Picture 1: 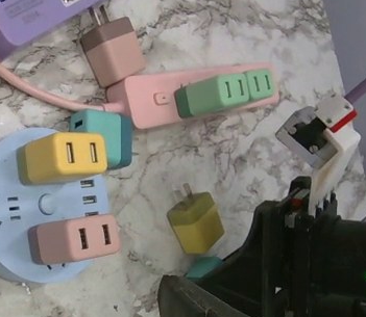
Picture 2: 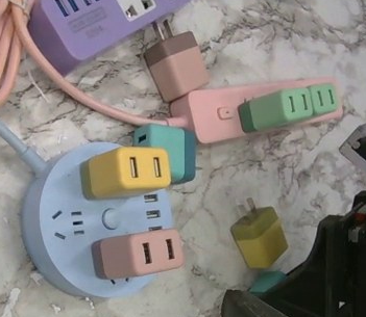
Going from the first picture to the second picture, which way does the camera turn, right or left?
left

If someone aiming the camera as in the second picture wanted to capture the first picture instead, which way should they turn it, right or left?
right

